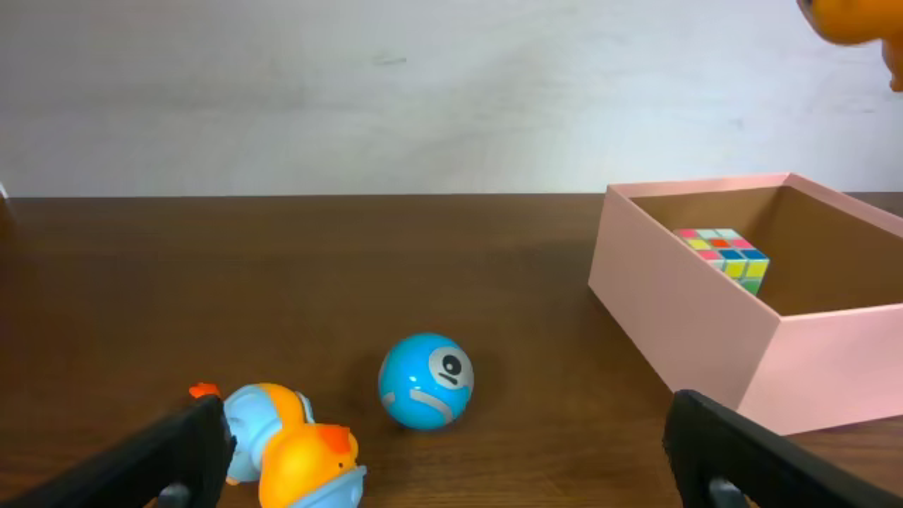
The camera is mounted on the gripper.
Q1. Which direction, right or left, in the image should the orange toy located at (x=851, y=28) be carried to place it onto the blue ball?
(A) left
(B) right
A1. A

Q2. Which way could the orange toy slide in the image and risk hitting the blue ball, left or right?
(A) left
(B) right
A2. A

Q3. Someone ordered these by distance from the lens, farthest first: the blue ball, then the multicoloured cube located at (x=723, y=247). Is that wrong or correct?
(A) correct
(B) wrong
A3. B

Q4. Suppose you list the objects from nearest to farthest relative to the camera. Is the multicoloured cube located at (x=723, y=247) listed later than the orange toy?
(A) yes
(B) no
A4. A

